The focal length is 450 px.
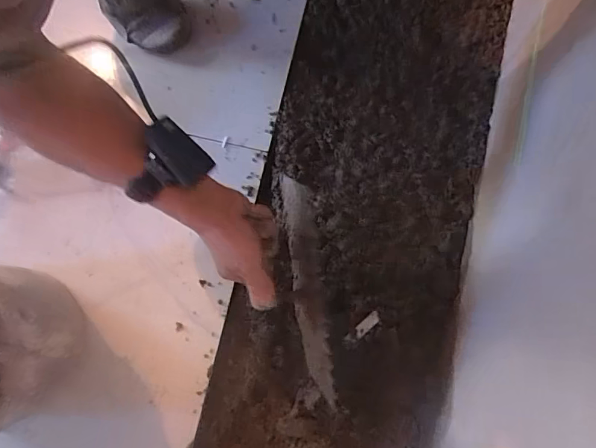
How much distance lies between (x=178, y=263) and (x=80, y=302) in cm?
14.3

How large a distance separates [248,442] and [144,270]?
10.63 inches

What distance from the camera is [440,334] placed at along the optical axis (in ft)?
2.04

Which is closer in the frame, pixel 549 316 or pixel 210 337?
pixel 549 316

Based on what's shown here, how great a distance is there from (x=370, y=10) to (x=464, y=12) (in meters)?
0.13

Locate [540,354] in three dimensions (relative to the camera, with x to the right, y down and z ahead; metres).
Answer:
(0.190, 0.101, 0.373)

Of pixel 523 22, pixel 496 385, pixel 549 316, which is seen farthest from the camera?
pixel 523 22

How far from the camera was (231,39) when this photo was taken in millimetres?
666

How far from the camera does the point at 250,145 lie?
2.108 ft

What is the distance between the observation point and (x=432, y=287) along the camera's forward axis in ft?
2.01

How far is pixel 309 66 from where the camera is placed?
0.65 metres

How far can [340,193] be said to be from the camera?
62.6 cm

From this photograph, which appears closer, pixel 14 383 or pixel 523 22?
pixel 14 383

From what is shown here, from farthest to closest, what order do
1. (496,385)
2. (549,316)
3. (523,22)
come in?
(523,22) → (496,385) → (549,316)

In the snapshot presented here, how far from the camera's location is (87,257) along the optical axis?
0.63 metres

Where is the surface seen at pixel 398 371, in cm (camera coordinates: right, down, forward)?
(13.5, 19.9, 63.7)

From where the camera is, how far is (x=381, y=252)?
614 mm

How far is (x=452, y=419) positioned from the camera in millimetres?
520

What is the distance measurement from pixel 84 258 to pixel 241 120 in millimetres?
300

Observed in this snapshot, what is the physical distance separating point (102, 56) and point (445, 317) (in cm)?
59.8

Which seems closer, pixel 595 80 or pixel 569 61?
pixel 595 80

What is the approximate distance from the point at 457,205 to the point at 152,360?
0.46 meters

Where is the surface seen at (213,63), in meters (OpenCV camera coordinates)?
(-0.127, -0.240, 0.662)
